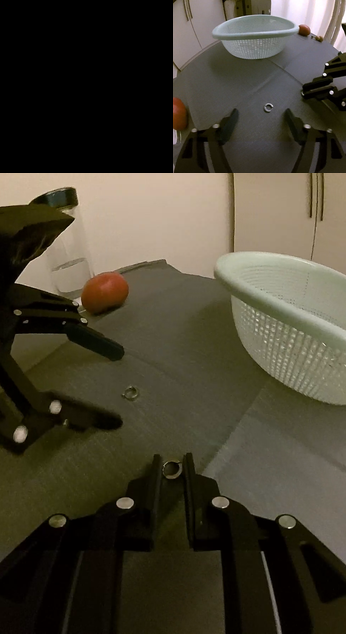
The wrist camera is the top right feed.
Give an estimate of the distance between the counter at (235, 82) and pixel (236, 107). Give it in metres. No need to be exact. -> Estimated: 0.04 m.
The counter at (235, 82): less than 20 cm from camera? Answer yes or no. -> Yes
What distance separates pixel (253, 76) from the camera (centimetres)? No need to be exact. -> Maybe 12 cm.
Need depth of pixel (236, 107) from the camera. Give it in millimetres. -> About 94 mm.
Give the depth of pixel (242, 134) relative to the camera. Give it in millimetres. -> 76 mm, roughly.
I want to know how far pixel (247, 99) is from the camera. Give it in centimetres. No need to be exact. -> Approximately 10 cm.
